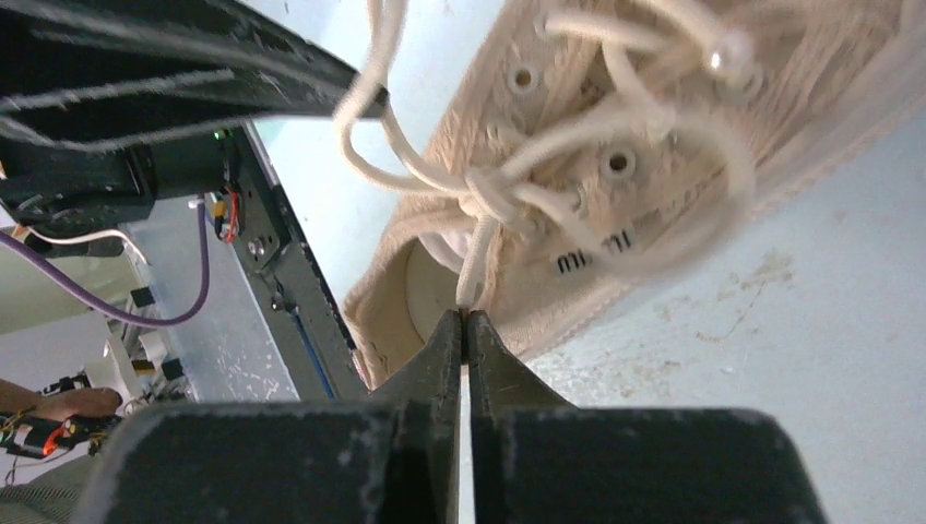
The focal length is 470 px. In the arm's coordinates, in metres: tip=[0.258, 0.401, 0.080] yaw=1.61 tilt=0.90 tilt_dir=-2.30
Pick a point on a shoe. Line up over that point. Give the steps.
Shoe: pixel (648, 115)
Spot straight below the gripper: (579, 265)
Error right in the image ≈ 0.047 m
Error up in the image ≈ 0.061 m
Image right, in the arm's axes = (cos(yaw), sin(yaw)) = (cos(1.61), sin(1.61)) = (-0.039, 0.999)
Image up, in the arm's axes = (-sin(yaw), cos(yaw)) = (-0.999, -0.039)
Move = error right × image right + error up × image up = 0.047 × (-0.039, 0.999) + 0.061 × (-0.999, -0.039) = (-0.063, 0.045) m
Goal = tip + move = (0.258, 0.401) + (-0.063, 0.045) = (0.195, 0.446) m
Distance to move = √((-0.063)² + 0.045²) = 0.077 m
Lined up already (within 0.02 m)? 0.077 ≥ 0.02, so no
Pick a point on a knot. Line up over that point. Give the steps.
Knot: pixel (487, 202)
Spot straight below the gripper: (579, 265)
Error right in the image ≈ 0.014 m (measured parallel to the ground, though from here the point appears left of the landing spot)
Error up in the image ≈ 0.039 m
Image right, in the arm's axes = (cos(yaw), sin(yaw)) = (cos(1.61), sin(1.61)) = (-0.039, 0.999)
Image up, in the arm's axes = (-sin(yaw), cos(yaw)) = (-0.999, -0.039)
Move = error right × image right + error up × image up = 0.014 × (-0.039, 0.999) + 0.039 × (-0.999, -0.039) = (-0.040, 0.012) m
Goal = tip + move = (0.258, 0.401) + (-0.040, 0.012) = (0.218, 0.413) m
Distance to move = √((-0.040)² + 0.012²) = 0.042 m
Lined up already (within 0.02 m)? 0.042 ≥ 0.02, so no
